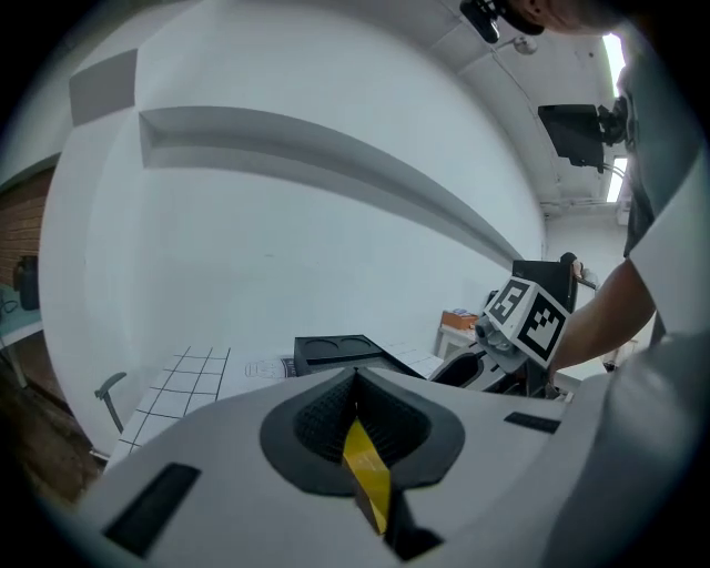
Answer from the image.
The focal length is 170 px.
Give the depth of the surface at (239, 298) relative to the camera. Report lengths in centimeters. 51.6
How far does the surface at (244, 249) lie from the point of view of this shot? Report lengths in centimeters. 50.6
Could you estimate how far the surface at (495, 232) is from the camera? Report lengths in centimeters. 101.7
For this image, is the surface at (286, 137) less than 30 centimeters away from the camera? No
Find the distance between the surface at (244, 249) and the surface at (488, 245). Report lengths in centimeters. 171.8
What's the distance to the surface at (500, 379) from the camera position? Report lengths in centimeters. 12.3
